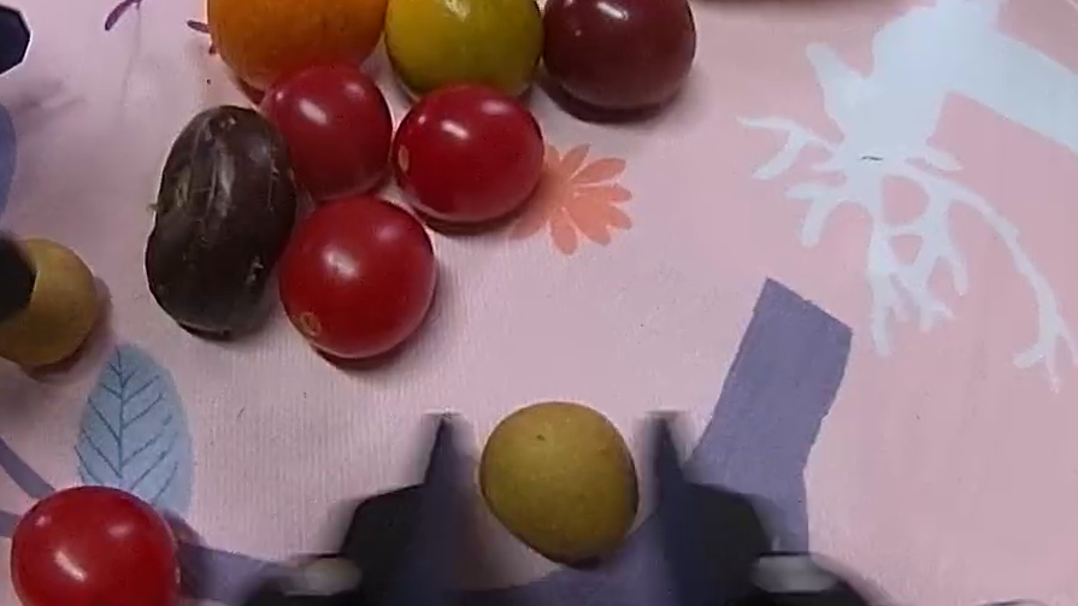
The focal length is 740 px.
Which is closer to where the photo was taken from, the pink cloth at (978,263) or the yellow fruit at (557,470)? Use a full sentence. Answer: Looking at the pink cloth at (978,263) and the yellow fruit at (557,470), what sits nearer the lens is the yellow fruit.
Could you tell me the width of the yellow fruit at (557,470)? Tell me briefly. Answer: The yellow fruit at (557,470) measures 0.028 meters across.
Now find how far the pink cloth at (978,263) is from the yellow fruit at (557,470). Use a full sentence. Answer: Measured point to point, the yellow fruit at (557,470) and the pink cloth at (978,263) are 0.129 meters apart.
